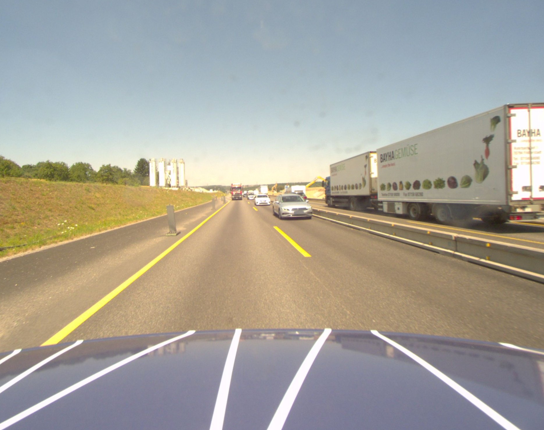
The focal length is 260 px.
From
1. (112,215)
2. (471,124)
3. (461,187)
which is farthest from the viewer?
(112,215)

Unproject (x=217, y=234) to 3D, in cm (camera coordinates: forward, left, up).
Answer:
(1100, 240, -81)

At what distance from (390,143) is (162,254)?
13.2 meters

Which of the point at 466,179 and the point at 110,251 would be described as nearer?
the point at 110,251

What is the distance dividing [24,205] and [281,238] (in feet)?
47.0

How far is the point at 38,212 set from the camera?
13105mm

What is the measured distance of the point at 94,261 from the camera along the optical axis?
6.69 meters

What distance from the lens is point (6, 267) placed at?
241 inches

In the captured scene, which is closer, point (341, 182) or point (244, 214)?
point (244, 214)

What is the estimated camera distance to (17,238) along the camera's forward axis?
9933 mm

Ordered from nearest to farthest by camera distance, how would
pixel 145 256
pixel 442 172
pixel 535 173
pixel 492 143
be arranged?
pixel 145 256, pixel 535 173, pixel 492 143, pixel 442 172

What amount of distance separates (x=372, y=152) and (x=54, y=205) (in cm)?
2024

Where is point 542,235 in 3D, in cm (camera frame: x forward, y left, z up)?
(999, -873, -62)

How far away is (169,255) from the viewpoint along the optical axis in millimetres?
7659

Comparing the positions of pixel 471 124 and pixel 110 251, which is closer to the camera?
pixel 110 251

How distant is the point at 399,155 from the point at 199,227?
11042 millimetres

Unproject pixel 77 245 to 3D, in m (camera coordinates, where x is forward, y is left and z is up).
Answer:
(8.99, 7.21, -1.14)

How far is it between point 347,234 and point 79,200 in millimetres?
18819

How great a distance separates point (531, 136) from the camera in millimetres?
8322

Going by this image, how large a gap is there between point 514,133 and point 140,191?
34714 millimetres

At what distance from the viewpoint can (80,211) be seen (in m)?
16.5

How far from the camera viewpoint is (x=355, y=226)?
438 inches

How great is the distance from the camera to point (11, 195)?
1277cm
